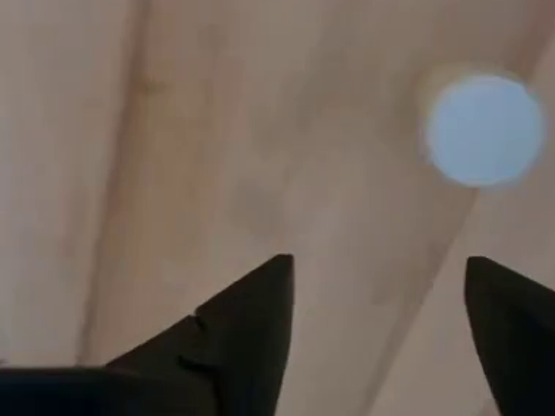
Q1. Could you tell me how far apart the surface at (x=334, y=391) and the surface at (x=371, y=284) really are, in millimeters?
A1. 60 mm.

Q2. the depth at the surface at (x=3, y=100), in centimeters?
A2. 19.7 cm.

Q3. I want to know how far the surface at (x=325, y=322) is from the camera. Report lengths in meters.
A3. 0.208 m.

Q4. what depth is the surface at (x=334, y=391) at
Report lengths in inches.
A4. 8.7 in.

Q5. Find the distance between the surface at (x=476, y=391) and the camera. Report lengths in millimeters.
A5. 208 mm.

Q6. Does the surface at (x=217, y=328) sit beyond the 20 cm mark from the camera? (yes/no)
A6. No.

